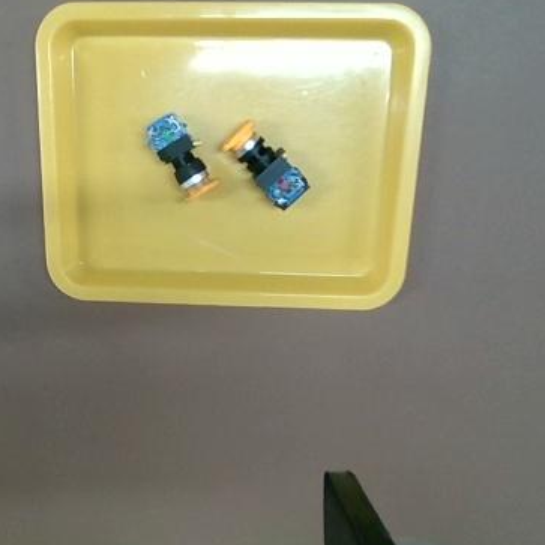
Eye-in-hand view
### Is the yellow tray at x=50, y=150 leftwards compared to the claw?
yes

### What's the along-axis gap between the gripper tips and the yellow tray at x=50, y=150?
14.8 inches

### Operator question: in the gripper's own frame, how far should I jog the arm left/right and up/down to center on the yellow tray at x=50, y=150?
left 4.4 inches, up 5.0 inches

